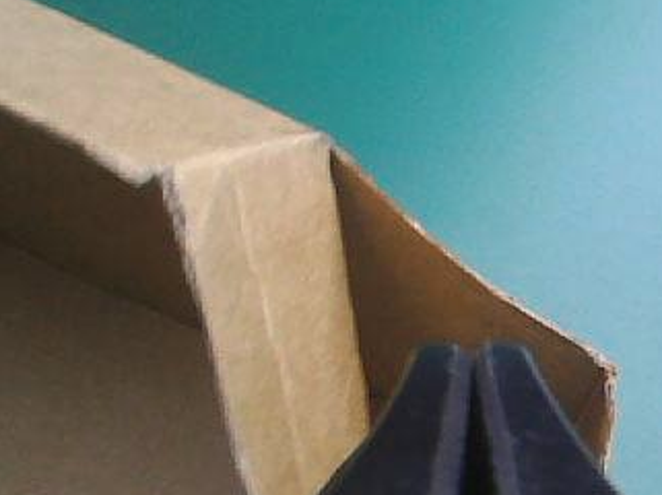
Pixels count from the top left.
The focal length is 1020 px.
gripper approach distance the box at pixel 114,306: 30.5cm
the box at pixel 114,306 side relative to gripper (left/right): left
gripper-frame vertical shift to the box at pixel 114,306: down: 15.7cm
